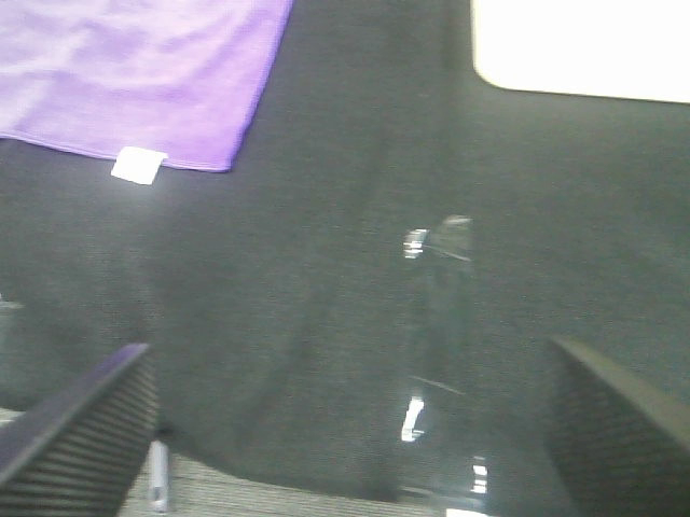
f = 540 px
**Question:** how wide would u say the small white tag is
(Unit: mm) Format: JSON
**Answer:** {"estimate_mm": 35}

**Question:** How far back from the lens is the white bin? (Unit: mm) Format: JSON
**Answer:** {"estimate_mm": 509}

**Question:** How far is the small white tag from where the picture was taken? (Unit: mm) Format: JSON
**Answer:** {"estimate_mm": 419}

